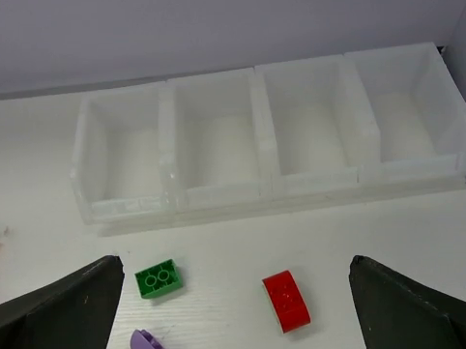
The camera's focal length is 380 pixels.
Going sideways, which direction moves the gripper away from the white container tray near <293, 134>: right or left?
Options: left | right
left
Would the fingertips end up beyond the white container tray near <293, 134> if the gripper moved forward exactly 6 in?
Options: No | Yes
No
